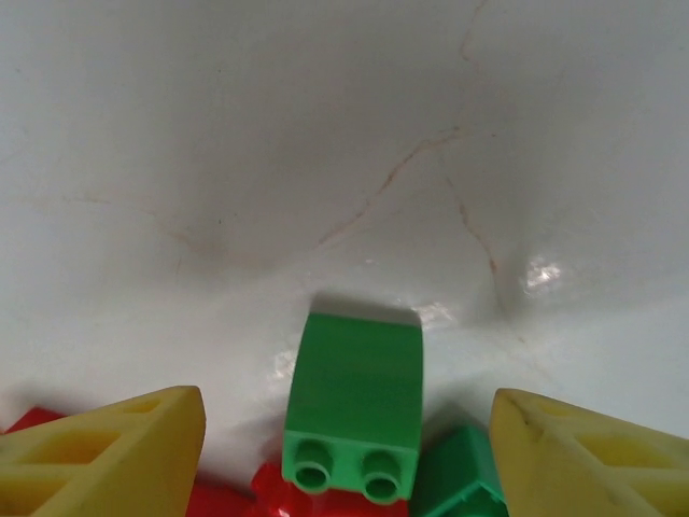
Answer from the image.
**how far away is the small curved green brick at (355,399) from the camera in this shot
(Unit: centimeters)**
About 10.0 cm

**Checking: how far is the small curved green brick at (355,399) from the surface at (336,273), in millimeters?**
About 32 mm

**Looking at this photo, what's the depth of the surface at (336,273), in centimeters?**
About 11.2 cm

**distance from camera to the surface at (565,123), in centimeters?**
About 9.3 cm

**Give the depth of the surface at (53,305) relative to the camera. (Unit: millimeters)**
About 126 mm

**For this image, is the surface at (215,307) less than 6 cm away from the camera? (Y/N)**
N

